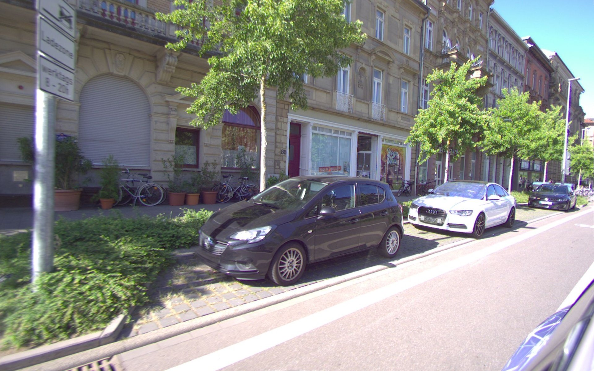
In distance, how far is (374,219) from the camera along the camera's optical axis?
5.41 metres

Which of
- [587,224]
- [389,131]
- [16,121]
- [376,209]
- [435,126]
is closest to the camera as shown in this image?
[376,209]

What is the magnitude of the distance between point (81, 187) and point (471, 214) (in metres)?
11.3

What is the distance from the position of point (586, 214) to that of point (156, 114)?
19.4 metres

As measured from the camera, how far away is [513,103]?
19.7 metres

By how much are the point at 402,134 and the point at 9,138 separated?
18.6 m

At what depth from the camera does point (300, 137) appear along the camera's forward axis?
49.7 ft

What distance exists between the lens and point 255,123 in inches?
538

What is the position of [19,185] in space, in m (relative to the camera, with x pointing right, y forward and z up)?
(-7.37, 8.28, -0.11)

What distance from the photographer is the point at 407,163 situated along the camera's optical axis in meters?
20.7

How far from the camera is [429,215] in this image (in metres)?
8.33

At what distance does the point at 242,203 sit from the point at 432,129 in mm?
11061

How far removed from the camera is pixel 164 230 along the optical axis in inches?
213

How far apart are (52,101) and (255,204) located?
7341 mm

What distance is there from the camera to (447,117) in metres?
12.8

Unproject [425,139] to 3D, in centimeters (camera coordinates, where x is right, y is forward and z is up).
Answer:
(575, 1334, 177)

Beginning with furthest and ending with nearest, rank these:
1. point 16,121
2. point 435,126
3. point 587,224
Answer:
point 435,126 → point 587,224 → point 16,121

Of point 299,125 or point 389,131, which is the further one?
point 389,131

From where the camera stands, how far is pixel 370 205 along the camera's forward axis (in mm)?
5325

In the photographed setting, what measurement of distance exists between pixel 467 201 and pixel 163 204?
8.98 metres

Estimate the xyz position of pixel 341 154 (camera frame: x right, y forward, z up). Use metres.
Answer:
(2.60, 16.61, 1.44)

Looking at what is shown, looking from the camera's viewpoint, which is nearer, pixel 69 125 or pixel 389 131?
pixel 69 125

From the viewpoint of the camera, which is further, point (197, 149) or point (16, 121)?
point (197, 149)
